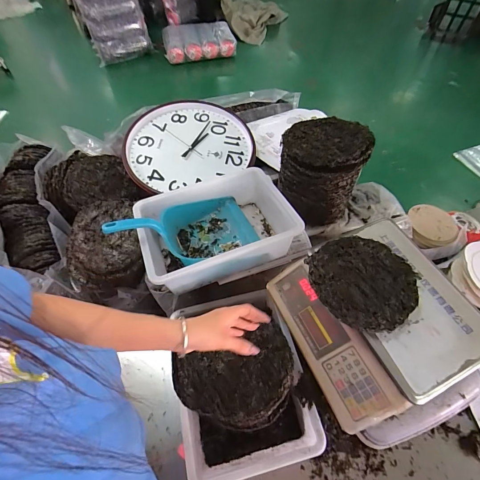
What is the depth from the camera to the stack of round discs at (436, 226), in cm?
88.7
